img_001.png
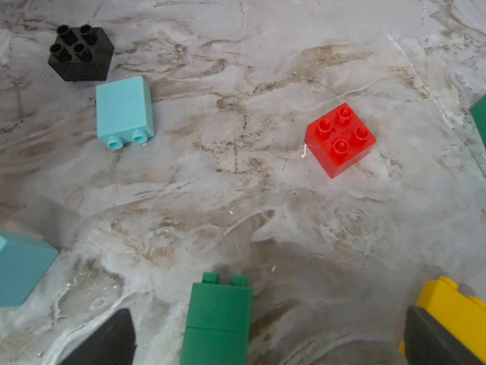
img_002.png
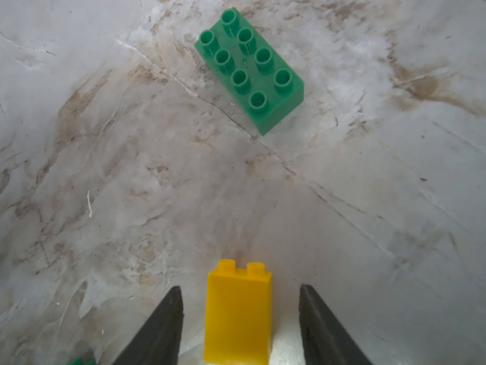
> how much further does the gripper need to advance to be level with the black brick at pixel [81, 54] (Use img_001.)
The black brick at pixel [81, 54] is 14.7 cm ahead.
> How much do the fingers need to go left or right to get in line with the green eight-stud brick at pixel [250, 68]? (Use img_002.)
It's 0.4 cm right.
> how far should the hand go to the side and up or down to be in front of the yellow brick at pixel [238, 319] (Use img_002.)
0.2 cm left and 2.2 cm down.
